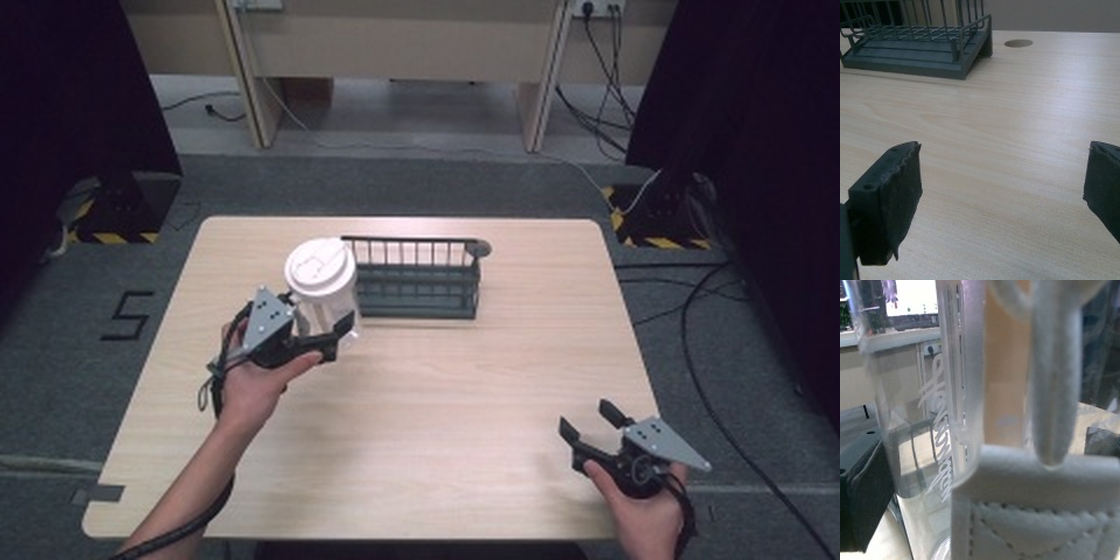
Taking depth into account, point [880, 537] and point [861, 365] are 133.4 centimetres apart.
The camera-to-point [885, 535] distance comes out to 26.3 centimetres.
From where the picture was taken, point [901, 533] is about 26.5 centimetres away.
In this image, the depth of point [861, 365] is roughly 139.4 centimetres.
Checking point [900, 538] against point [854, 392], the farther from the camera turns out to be point [854, 392].
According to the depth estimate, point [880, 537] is 26.2 centimetres from the camera.
